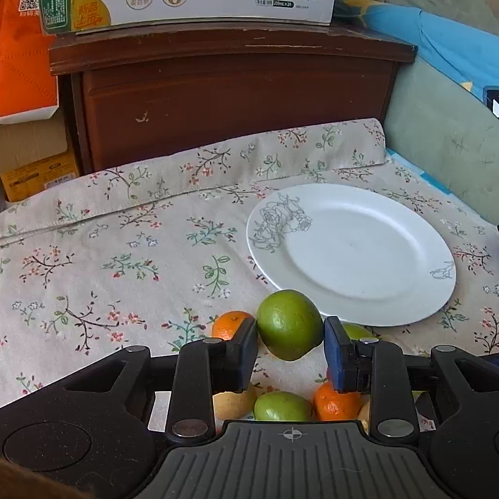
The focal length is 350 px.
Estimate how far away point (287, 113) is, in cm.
43.9
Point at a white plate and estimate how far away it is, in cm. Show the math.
Pixel: (370, 261)
Endpoints: (248, 220), (453, 288)
Size in pixels = sqrt((453 - 248)^2 + (288 - 220)^2) = 216 px
True size ≈ 20.1 cm
Distance = focal length * true size / size in pixels = 350 * 20.1 / 216 = 32.6 cm
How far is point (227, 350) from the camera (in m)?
0.111
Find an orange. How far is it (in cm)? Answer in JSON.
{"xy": [331, 405], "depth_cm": 19.3}
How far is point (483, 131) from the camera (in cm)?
41.1
